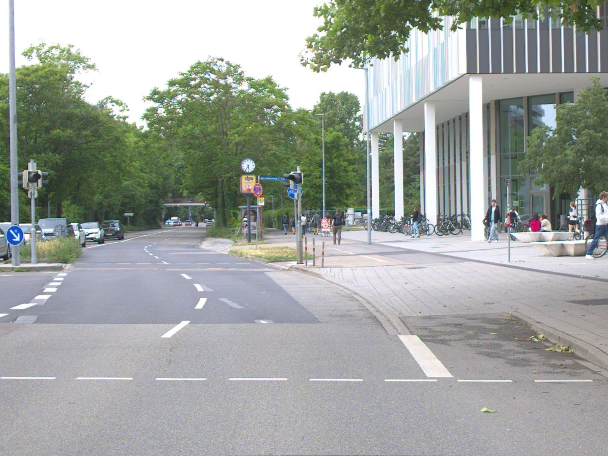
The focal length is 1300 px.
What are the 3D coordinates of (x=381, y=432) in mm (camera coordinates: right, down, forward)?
(548, 1433, 9171)

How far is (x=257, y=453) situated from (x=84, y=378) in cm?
438

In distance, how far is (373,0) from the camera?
18842 mm

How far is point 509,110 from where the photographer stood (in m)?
78.2

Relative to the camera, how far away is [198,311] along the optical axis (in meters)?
21.3

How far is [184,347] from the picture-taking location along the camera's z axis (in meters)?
15.0

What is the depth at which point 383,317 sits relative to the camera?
65.8 ft

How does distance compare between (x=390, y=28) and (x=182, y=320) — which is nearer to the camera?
(x=182, y=320)

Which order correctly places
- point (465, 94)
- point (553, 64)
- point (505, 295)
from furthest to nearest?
point (465, 94), point (553, 64), point (505, 295)

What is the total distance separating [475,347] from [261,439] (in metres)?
6.88

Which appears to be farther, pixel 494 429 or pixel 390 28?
pixel 390 28

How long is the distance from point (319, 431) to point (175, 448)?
1.19m

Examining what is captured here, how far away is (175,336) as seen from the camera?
16.5 m

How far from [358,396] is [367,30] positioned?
8968 millimetres

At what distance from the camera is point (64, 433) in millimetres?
8971

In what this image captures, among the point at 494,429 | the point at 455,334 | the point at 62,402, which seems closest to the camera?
the point at 494,429

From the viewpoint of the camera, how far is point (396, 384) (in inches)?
471

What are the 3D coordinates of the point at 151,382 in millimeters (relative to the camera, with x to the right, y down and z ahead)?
(-1401, 1412, 12012)

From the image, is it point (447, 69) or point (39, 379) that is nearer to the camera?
point (39, 379)

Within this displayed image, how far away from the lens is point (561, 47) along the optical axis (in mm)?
63230

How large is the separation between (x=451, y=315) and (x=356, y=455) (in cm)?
1168

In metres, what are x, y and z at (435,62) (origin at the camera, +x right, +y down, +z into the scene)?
(7.57, -9.47, 74.71)

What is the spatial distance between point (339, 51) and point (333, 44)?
0.45 meters
